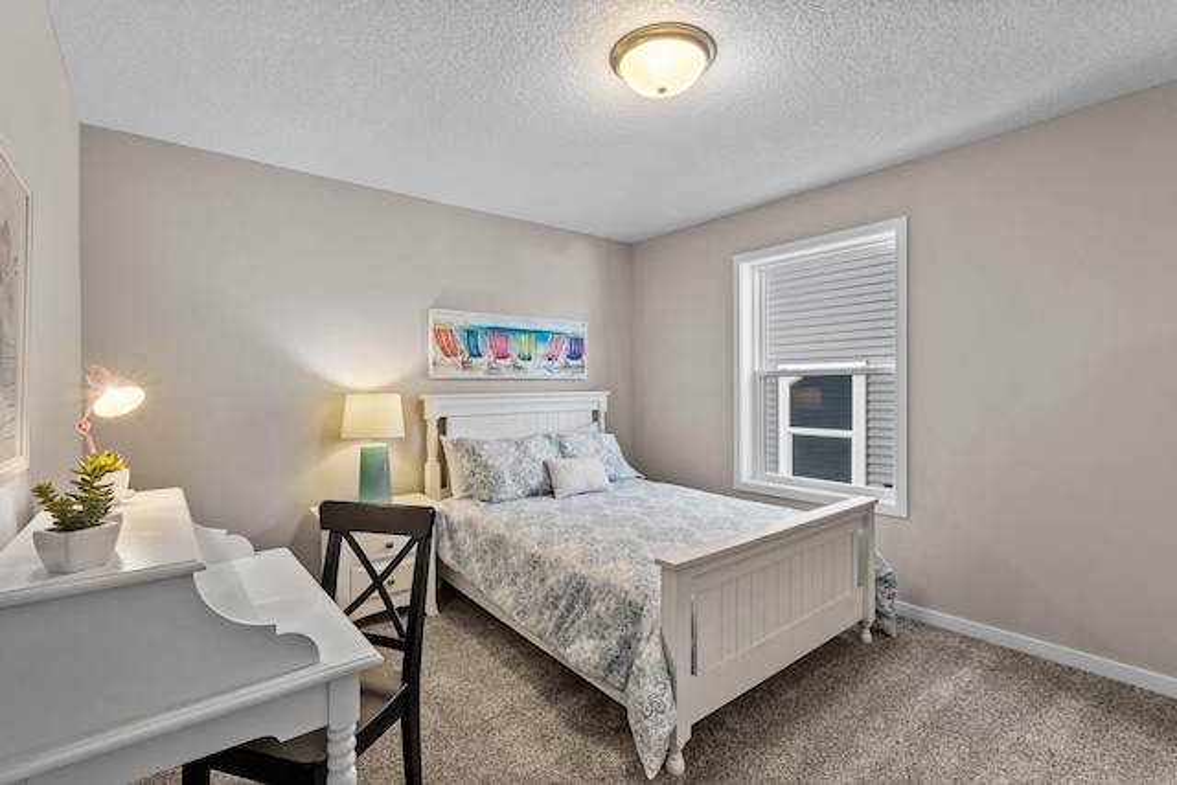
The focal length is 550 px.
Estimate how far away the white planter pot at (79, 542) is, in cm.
92.7
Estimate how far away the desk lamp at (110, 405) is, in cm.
187.9
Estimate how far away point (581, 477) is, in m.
3.367
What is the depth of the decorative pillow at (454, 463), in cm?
338.7
